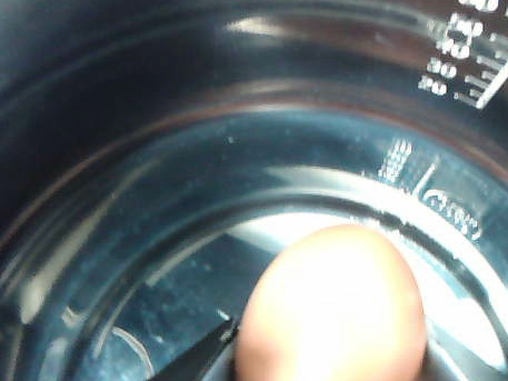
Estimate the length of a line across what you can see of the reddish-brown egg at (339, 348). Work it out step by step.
True size ≈ 4.2 cm
Opposite edges: (236, 348), (426, 348)
Size in the image = 426 − 236 = 190 px
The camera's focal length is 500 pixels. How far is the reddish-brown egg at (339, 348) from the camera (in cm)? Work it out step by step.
Distance from the camera = focal length × true size ÷ size in the image = 500 × 4.2 ÷ 190 = 11.1 cm
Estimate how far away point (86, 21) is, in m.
0.108
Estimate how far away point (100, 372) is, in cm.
15.9
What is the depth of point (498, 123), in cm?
12.9
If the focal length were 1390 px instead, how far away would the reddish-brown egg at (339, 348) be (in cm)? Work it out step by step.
Distance from the camera = focal length × true size ÷ size in the image = 1390 × 4.2 ÷ 190 = 30.7 cm
